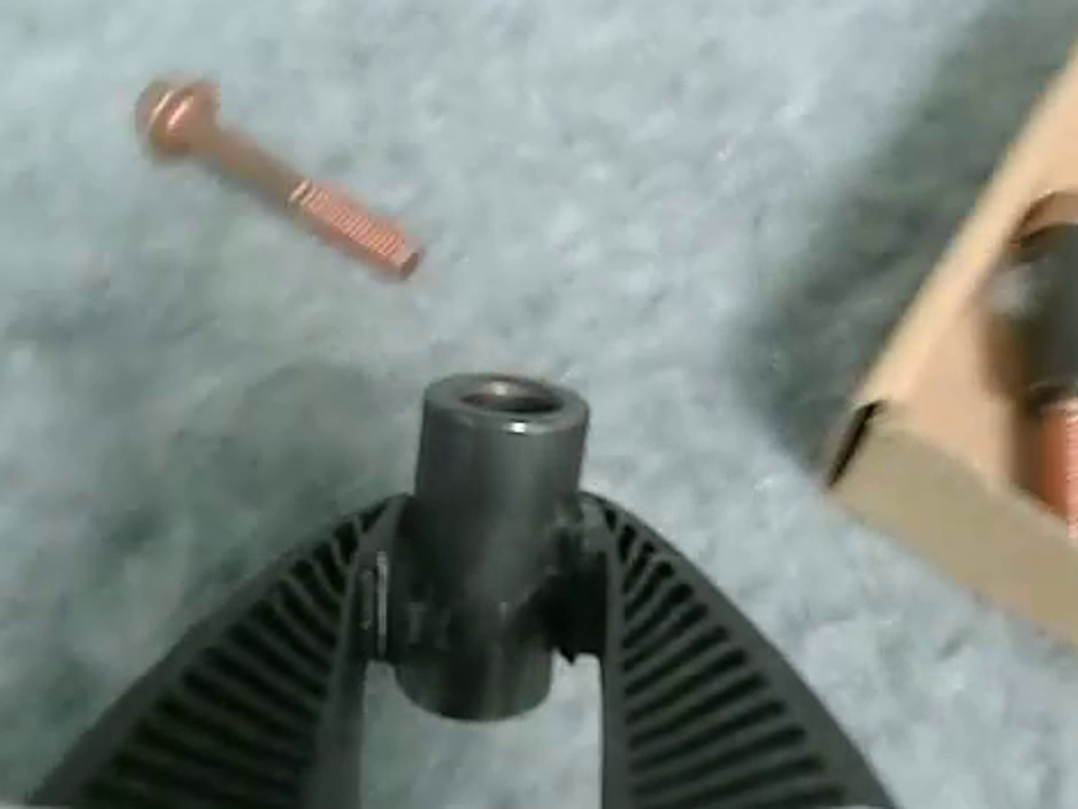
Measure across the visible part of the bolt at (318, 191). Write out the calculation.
True span ≈ 7.5 cm
Edges: (138, 97), (420, 244)
Span in pixels = √((420 - 138)² + (244 - 97)²) = 318 px
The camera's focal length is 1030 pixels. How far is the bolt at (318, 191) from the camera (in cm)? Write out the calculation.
Depth = focal length · true span / span in pixels = 1030 · 7.5 / 318 = 24.3 cm
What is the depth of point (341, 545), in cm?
11.6
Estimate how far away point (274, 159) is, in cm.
23.4
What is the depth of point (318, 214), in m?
0.23
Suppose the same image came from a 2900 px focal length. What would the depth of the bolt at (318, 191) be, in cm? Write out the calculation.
Depth = focal length · true span / span in pixels = 2900 · 7.5 / 318 = 68.4 cm
